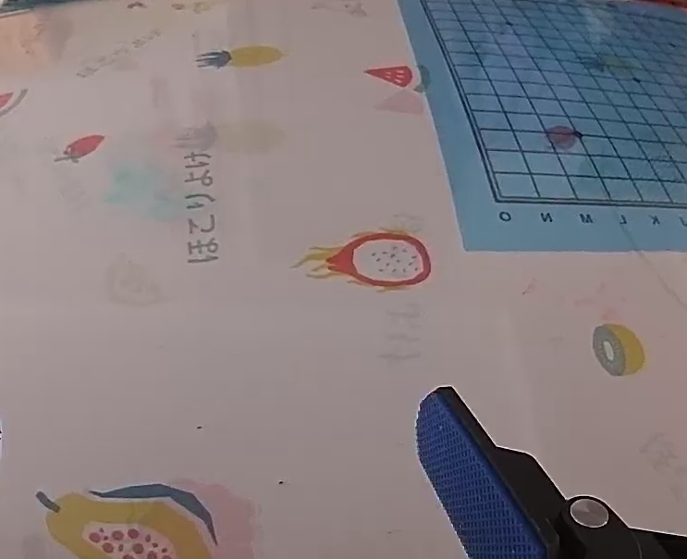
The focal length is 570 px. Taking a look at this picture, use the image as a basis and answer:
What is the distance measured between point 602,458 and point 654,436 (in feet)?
0.091

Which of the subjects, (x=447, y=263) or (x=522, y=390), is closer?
(x=522, y=390)

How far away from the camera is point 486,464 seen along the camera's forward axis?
0.086 meters

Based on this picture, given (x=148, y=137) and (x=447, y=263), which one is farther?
(x=148, y=137)

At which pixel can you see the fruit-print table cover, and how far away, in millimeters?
(200,216), 268 millimeters

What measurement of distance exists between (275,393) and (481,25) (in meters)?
0.360

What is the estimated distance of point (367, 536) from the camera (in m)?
0.173

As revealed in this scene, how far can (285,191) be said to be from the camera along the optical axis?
28.1 cm

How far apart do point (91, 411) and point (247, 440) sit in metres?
0.061

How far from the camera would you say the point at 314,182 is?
0.286 m

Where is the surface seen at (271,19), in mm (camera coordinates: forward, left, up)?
(424, 51, 209)

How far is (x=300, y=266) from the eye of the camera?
248 millimetres

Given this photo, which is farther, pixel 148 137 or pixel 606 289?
pixel 148 137

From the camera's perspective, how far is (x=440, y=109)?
335mm

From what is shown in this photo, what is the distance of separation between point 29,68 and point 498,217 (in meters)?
0.367

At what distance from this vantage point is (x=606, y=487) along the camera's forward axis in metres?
0.184

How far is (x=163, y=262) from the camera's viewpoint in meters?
0.247

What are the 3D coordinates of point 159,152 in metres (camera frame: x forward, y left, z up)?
(0.300, 0.102, 0.072)
